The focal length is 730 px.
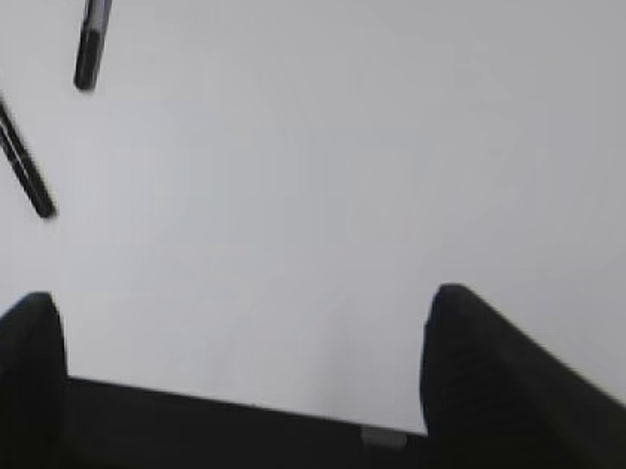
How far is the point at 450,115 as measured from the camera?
1.119 feet

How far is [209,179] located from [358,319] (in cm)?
9.0

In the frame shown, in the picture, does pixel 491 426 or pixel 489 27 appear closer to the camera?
pixel 491 426

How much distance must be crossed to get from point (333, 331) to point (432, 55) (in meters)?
0.139

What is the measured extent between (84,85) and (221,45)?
6.7 centimetres

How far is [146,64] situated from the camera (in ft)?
1.104

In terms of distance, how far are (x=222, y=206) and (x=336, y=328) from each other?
72mm

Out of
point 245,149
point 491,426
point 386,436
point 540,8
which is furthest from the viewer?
point 540,8

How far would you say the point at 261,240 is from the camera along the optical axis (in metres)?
0.320

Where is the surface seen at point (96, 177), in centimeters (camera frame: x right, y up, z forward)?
(-9.7, 2.5, 32.1)

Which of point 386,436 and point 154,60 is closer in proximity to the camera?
point 386,436

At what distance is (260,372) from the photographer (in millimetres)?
306

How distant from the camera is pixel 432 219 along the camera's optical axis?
0.328 metres

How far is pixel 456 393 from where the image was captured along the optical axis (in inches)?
4.30

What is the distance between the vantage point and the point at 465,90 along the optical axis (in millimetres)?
345

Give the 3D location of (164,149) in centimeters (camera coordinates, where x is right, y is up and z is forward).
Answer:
(-6.7, 3.9, 32.7)

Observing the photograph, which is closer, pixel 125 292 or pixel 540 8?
pixel 125 292

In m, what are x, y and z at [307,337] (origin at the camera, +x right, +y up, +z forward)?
(-0.002, -0.043, 0.311)

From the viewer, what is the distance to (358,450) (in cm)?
30.3

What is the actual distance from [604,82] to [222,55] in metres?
0.178

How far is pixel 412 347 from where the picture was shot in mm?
314

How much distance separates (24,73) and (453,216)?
0.682 ft

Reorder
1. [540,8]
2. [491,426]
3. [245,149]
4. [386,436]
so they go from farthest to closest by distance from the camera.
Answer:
[540,8] > [245,149] > [386,436] > [491,426]
